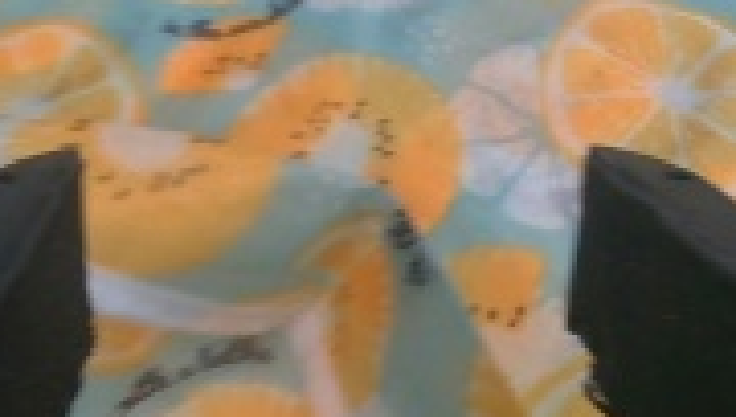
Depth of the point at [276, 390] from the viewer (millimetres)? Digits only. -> 158
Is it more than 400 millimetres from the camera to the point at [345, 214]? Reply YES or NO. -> NO
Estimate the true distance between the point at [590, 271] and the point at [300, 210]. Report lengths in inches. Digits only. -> 3.2
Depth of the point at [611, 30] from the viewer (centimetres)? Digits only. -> 19.1
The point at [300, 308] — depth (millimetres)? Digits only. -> 166
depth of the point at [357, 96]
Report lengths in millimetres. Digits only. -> 188
